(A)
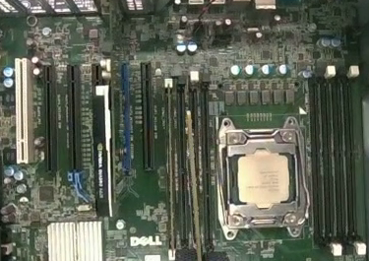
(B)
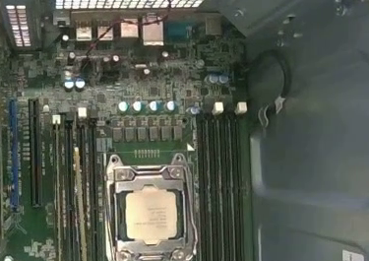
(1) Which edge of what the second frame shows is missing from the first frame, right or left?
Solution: right
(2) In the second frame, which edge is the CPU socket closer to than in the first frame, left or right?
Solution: left
